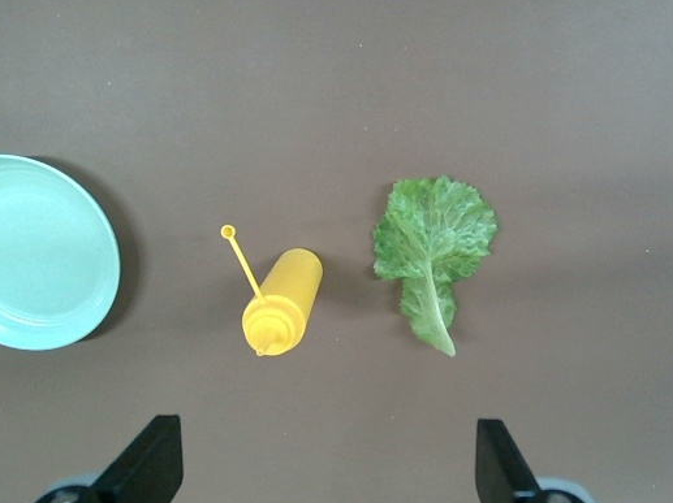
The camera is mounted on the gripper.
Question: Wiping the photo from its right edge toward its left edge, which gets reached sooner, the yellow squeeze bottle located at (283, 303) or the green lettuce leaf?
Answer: the green lettuce leaf

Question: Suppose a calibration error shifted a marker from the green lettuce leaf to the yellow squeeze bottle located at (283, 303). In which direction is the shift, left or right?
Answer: left

